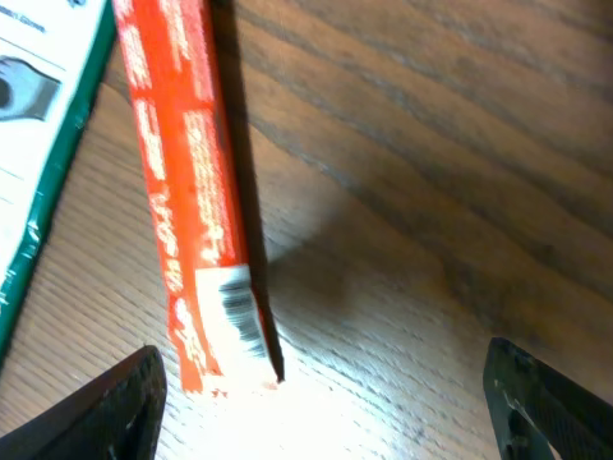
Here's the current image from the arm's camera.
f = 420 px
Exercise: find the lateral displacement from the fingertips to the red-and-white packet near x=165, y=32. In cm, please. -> Left: 4 centimeters
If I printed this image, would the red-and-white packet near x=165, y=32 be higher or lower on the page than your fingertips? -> Higher
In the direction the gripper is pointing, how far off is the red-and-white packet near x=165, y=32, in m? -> Roughly 0.05 meters
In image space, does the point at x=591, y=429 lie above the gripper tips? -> No
